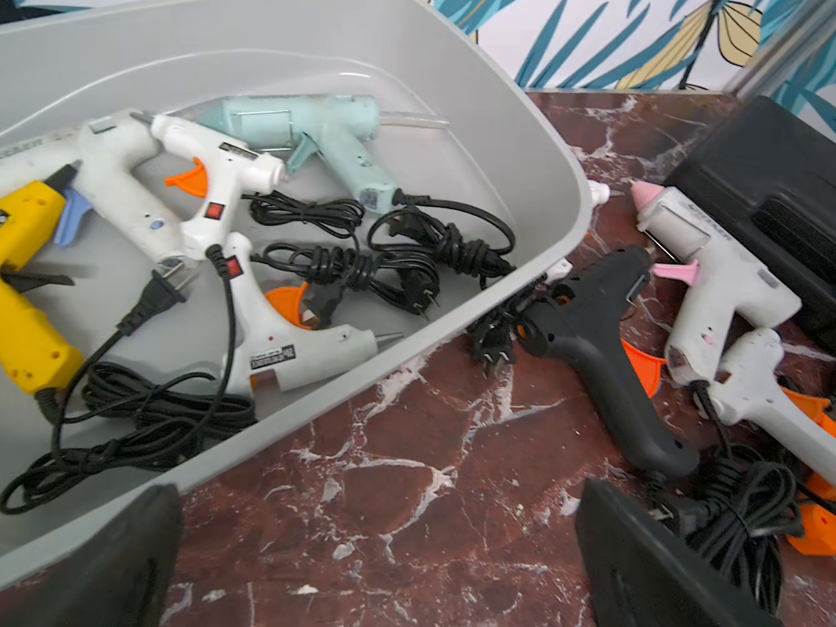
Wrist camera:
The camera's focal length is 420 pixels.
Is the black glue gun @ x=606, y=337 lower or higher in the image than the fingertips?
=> Higher
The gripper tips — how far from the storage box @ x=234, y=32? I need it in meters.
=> Roughly 0.396 m
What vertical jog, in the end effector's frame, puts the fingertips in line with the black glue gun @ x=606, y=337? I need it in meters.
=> Down by 0.102 m
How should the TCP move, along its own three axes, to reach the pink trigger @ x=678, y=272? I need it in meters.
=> Right by 0.269 m / down by 0.090 m / forward by 0.269 m
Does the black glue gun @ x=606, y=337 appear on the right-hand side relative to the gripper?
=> Yes
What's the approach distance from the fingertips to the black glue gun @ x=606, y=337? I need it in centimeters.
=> Roughly 19.5 cm
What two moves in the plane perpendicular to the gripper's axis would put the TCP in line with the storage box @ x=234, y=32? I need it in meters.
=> Left by 0.130 m / up by 0.090 m
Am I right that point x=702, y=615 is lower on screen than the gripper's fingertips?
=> Yes
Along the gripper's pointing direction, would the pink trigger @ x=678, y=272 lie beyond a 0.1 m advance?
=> Yes
